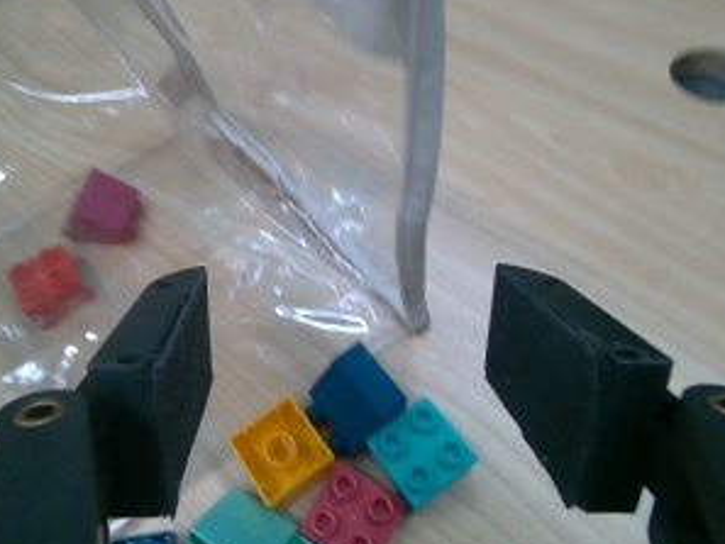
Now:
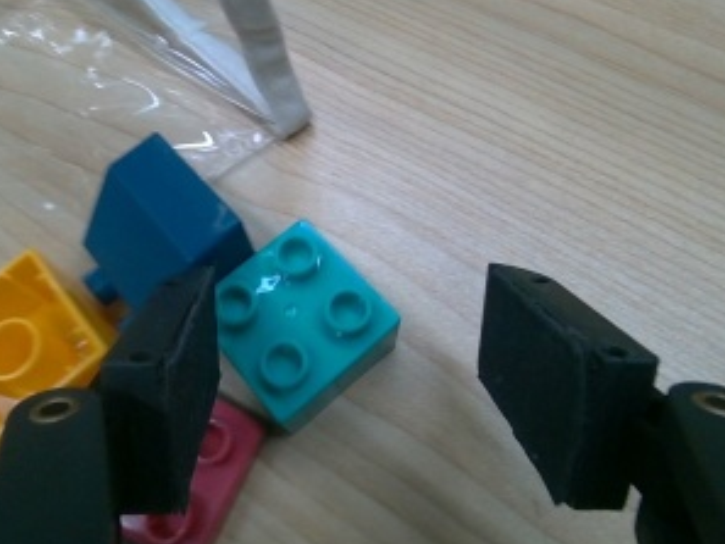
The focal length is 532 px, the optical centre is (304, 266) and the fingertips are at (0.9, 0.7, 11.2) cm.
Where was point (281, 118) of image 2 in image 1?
[413, 320]
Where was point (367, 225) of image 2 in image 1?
[461, 392]
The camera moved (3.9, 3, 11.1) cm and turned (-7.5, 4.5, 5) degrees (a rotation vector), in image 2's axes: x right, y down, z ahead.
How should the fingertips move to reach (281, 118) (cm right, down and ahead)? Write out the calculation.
Match in image 1: (413, 320)
Lens distortion: small
Corrected for the turn = (413, 320) rotated by (7.5, -4.5, -5) degrees = (371, 242)
Shift in y = 242 − 118 = 124 px
Pixels from centre = 242 − 266 = -24 px
Depth = (focal length × move down − pixels from centre × move ahead) / shift = (532 × 3 − (-24) × 11.1) / 124 = (1596 − (-266.4)) / 124 = 1862.4 / 124 = 15.0 cm
Right of the camera = (x − centre x) × depth / focal length = (281 − 304) × 15.0 / 532 = -0.6 cm
Down from the camera = (y − centre y) × depth / focal length = (118 − 266) × 15.0 / 532 = -4.2 cm
Offset = (right, down, depth) − fingertips = (-0.6, -4.2, 15.0) − (0.9, 0.7, 11.2) = (-1.5, -4.9, 3.8) cm
Is that point where the fingertips would close? no
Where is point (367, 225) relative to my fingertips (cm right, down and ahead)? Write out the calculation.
Match in image 1: (461, 392)
Lens distortion: small
Corrected for the turn = (461, 392) rotated by (7.5, -4.5, -5) degrees = (421, 307)
Shift in y = 307 − 225 = 82 px
Pixels from centre = 307 − 266 = 41 px
Depth = (focal length × move down − pixels from centre × move ahead) / shift = (532 × 3 − 41 × 11.1) / 82 = (1596 − 455.1) / 82 = 1140.9 / 82 = 13.9 cm
Right of the camera = (x − centre x) × depth / focal length = (367 − 304) × 13.9 / 532 = 1.6 cm
Down from the camera = (y − centre y) × depth / focal length = (225 − 266) × 13.9 / 532 = -1.1 cm
Offset = (right, down, depth) − fingertips = (1.6, -1.1, 13.9) − (0.9, 0.7, 11.2) = (0.7, -1.8, 2.7) cm
Is that point where the fingertips would close? no
